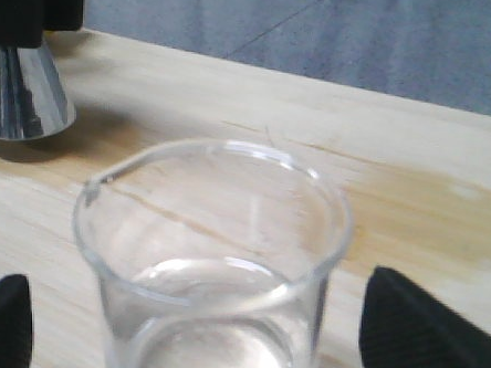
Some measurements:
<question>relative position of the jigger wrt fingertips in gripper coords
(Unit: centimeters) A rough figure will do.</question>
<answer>left: 7, up: 2, forward: 11</answer>
